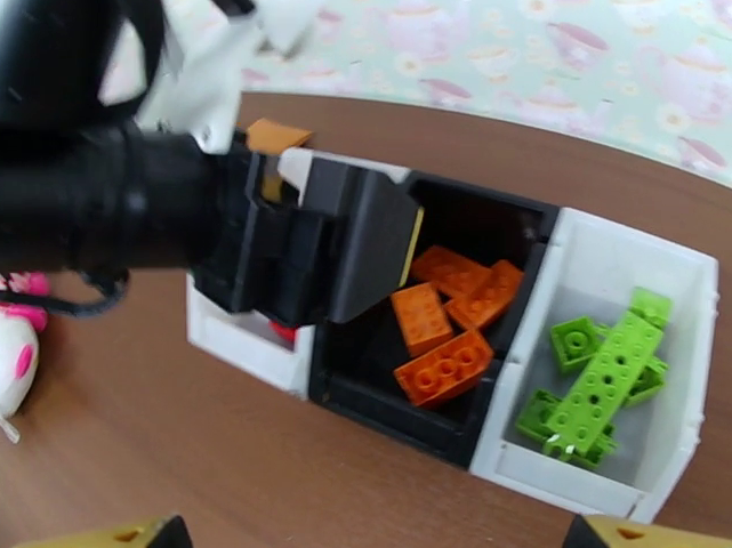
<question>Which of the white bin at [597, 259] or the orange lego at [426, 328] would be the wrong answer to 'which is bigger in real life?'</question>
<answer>The orange lego.</answer>
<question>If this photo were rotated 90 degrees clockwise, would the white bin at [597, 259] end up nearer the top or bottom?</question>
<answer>Bottom.</answer>
